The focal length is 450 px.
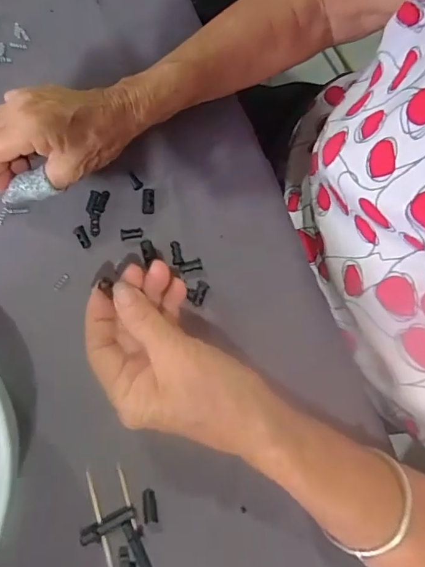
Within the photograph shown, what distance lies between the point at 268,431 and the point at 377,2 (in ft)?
0.920

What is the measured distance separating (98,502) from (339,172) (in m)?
0.261

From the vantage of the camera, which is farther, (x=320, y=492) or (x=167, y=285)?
(x=167, y=285)

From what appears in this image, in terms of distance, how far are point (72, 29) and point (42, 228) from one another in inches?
7.17

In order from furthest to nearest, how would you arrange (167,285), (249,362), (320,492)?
(249,362) > (167,285) > (320,492)

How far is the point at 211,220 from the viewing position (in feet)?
1.133

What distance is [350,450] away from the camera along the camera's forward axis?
295 millimetres

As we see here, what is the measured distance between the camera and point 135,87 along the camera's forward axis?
29.5 centimetres

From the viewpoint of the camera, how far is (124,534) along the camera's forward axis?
11.97 inches

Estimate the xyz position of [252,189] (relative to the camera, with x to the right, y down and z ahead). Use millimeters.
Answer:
(30, -77, 356)

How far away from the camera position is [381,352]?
320 millimetres

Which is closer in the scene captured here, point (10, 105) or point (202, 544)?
point (10, 105)

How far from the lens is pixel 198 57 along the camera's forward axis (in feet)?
0.997

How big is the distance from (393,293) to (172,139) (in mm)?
186

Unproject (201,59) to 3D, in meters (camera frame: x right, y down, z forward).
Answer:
(-0.008, -0.162, 0.302)

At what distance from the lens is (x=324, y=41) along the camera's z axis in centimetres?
34.2

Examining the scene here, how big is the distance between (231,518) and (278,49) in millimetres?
321

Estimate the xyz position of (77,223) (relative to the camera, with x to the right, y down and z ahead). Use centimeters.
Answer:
(-10.3, -4.7, 32.9)

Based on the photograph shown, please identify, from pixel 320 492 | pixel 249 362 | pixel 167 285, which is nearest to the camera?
pixel 320 492

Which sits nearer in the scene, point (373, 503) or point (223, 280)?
point (373, 503)

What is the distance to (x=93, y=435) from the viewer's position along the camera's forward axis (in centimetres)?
31.4

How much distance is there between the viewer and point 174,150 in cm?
34.0

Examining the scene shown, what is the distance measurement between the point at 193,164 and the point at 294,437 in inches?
7.79
